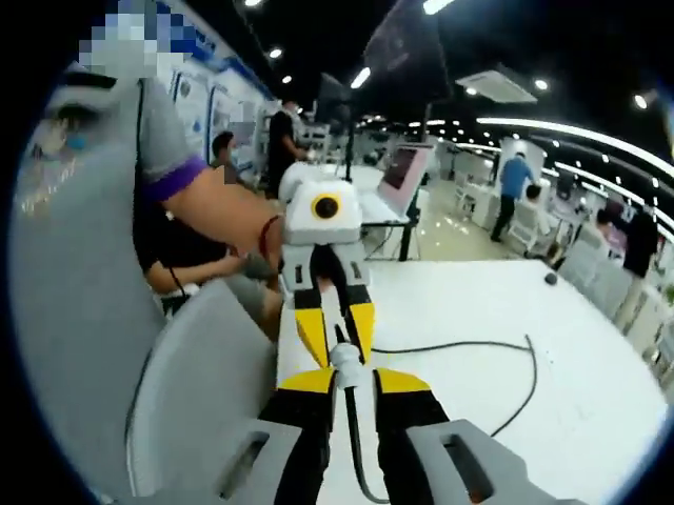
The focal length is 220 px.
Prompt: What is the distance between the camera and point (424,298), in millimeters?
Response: 566mm

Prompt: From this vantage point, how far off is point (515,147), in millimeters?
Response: 3801mm

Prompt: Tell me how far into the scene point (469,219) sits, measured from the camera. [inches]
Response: 155.5in

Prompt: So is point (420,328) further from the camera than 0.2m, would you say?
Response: Yes

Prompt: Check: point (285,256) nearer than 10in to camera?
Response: Yes

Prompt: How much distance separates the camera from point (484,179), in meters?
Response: 4.490m

